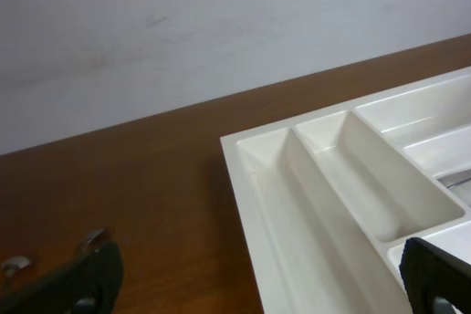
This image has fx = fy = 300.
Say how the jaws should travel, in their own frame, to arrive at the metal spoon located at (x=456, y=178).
0.208 meters right; 0.094 meters down; 0.201 meters forward
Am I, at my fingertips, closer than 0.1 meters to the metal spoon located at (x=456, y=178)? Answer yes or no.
no
